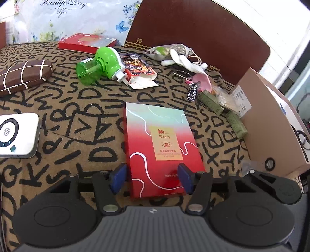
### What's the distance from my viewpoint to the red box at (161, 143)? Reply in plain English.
Somewhere near 169 mm.

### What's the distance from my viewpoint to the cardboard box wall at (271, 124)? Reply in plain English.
Somewhere near 209 mm.

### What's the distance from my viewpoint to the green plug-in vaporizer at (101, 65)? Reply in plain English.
Somewhere near 225 mm.

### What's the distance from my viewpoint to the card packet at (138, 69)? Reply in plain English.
Somewhere near 277 mm.

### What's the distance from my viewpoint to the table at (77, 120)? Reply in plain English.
Somewhere near 178 mm.

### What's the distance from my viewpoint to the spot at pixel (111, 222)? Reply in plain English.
Somewhere near 51 mm.

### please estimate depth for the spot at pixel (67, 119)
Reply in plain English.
About 173 mm.

